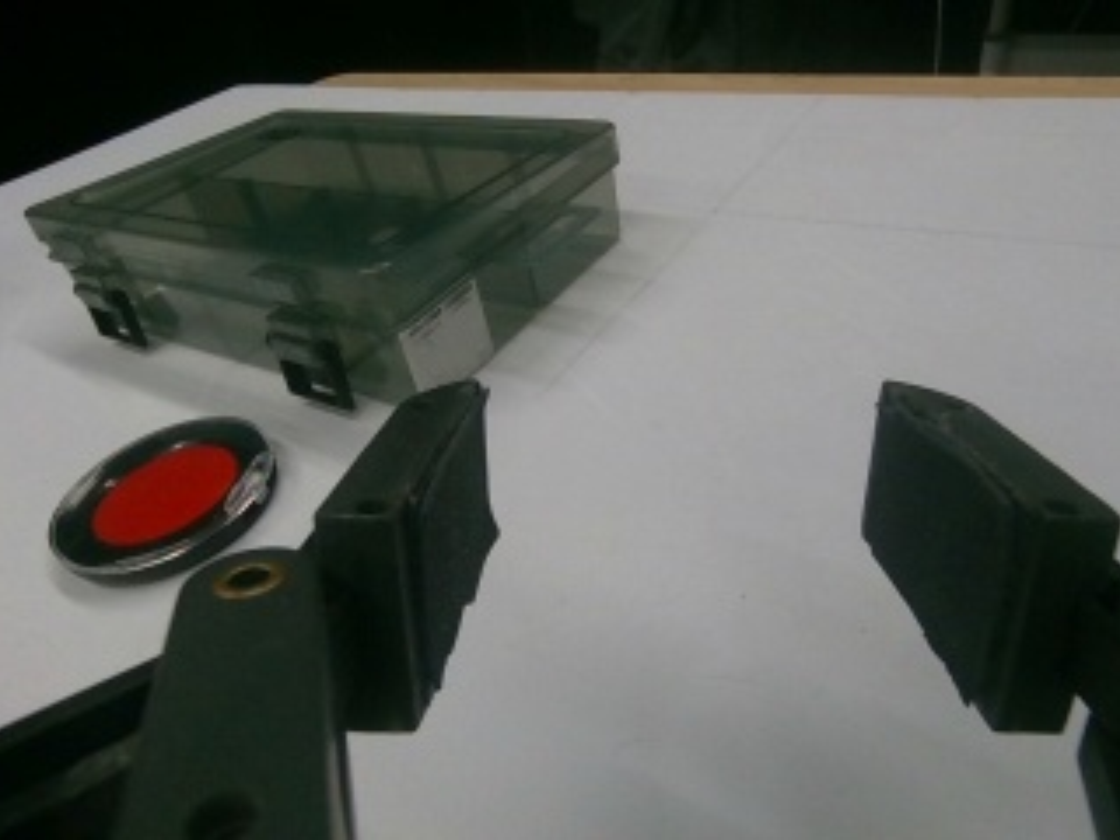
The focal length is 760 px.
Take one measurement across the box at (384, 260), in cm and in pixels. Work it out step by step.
True size ≈ 20.9 cm
Opposite edges: (57, 260), (593, 260)
Size in the image = 593 − 57 = 536 px
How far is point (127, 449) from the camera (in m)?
0.232
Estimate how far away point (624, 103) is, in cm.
45.4
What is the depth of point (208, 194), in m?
0.335
